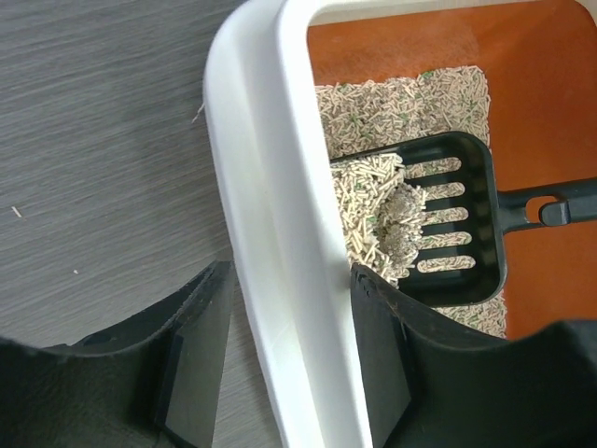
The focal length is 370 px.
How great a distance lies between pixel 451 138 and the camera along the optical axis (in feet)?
0.690

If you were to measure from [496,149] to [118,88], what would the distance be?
1.073 feet

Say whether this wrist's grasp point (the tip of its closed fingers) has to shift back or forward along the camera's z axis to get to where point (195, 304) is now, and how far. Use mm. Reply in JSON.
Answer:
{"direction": "back", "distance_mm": 53}

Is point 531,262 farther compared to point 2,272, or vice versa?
point 531,262

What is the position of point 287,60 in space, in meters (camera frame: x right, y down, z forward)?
(-0.004, -0.061, 0.135)

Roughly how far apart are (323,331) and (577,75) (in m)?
0.258

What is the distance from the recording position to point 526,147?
1.009ft

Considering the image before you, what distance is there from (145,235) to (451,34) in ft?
0.895

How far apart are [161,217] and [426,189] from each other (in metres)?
0.200

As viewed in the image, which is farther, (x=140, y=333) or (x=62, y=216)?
(x=62, y=216)

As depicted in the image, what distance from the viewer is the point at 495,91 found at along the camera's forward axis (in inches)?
12.68

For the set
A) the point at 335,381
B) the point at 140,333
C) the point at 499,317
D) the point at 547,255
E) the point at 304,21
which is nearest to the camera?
the point at 140,333

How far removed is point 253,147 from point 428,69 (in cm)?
23.1

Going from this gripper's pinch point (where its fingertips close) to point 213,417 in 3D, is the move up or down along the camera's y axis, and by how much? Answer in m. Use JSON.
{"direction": "down", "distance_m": 0.043}

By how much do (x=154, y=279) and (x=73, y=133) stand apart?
0.412 feet

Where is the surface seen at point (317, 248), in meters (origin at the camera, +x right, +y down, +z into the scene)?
(0.007, 0.009, 0.147)

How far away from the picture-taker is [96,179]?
27.8 cm

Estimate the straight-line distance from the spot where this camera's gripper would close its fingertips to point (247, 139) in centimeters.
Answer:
5.7

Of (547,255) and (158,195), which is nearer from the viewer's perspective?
(158,195)

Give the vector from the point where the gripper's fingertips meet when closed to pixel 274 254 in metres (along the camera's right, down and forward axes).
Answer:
(-0.008, -0.005, 0.022)

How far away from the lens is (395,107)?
31.3 centimetres

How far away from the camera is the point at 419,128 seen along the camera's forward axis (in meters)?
0.321

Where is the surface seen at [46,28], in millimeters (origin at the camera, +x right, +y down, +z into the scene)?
(-183, -143, 262)

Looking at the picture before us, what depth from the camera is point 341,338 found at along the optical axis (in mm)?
153

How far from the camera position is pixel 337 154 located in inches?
11.93

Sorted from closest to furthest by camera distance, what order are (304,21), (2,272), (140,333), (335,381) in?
(140,333) → (304,21) → (335,381) → (2,272)

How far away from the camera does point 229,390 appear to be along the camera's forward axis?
12.48 inches
